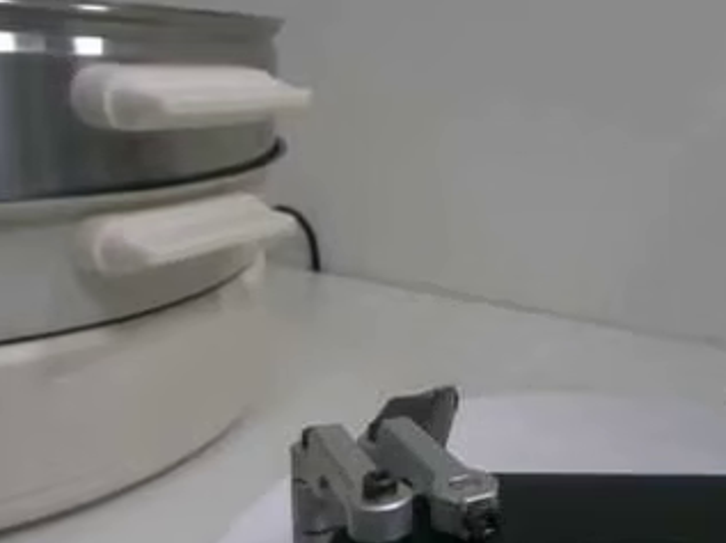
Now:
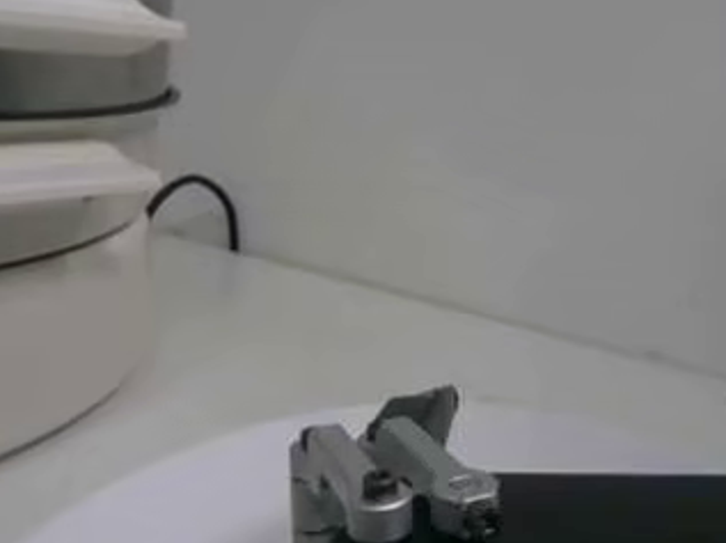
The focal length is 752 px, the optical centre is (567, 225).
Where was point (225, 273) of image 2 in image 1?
[308, 292]
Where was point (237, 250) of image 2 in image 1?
[318, 270]
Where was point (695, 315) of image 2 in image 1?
out of view
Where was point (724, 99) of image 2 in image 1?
out of view
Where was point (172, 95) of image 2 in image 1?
[281, 144]
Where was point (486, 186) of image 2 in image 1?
[545, 196]
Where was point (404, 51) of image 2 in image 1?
[461, 79]
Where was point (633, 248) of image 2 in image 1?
[684, 243]
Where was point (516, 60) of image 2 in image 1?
[565, 80]
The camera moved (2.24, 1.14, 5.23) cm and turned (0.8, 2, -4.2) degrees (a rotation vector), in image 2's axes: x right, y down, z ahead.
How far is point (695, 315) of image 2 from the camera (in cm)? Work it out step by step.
In image 1: out of view, so can't triangulate
Depth: about 53.3 cm
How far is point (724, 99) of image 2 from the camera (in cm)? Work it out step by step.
In image 1: out of view, so can't triangulate
Depth: about 49.8 cm
